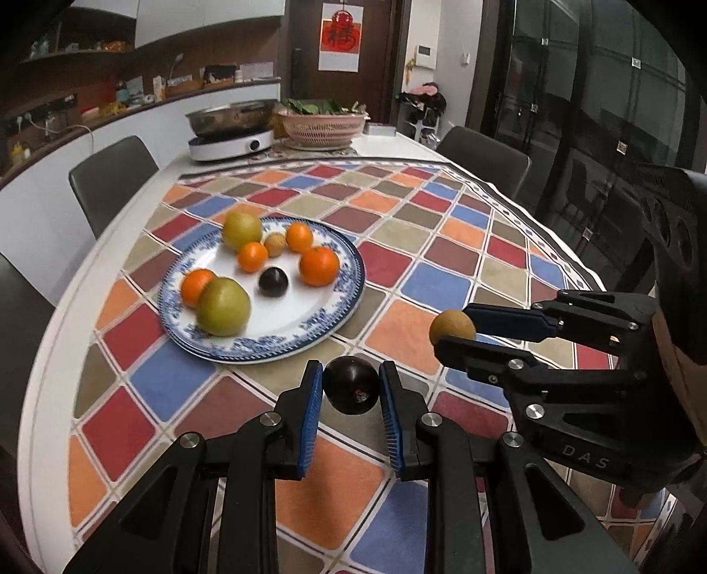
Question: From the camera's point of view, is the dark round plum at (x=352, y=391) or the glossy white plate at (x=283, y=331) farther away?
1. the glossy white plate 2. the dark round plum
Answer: 1. the glossy white plate

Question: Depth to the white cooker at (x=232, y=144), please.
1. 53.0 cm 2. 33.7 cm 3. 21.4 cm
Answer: 1. 53.0 cm

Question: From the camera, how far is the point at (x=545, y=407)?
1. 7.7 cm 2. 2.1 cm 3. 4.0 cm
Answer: 1. 7.7 cm

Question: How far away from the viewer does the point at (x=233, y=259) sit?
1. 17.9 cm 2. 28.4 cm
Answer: 2. 28.4 cm

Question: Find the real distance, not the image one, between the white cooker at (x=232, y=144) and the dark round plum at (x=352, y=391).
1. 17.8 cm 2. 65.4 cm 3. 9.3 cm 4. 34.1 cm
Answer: 2. 65.4 cm

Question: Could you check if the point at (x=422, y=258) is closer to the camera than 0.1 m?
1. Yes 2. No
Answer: 2. No

